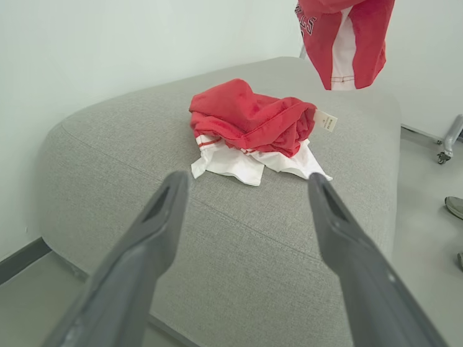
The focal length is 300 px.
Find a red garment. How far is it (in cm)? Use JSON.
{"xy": [260, 122], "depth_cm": 37.1}
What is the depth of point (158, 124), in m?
0.460
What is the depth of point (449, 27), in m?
1.416
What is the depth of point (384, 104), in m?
0.879
